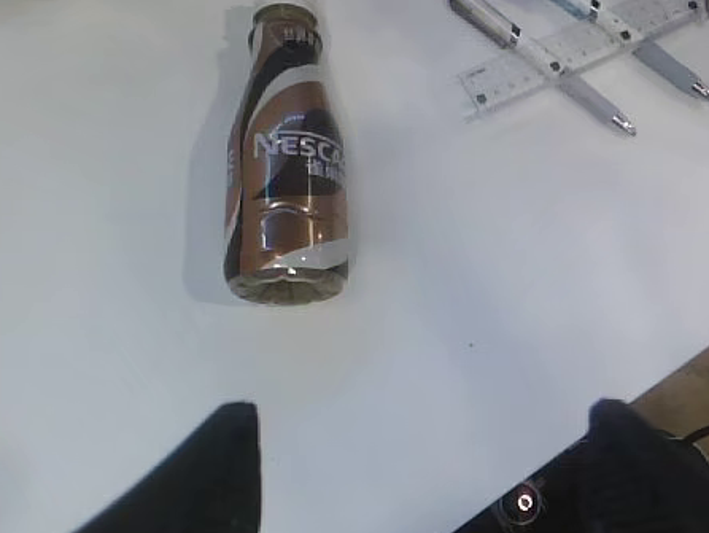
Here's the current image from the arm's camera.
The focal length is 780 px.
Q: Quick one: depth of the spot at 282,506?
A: About 37.4 centimetres.
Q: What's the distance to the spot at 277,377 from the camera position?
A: About 38.9 centimetres.
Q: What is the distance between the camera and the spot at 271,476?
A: About 37.7 centimetres from the camera.
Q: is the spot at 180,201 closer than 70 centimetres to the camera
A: Yes.
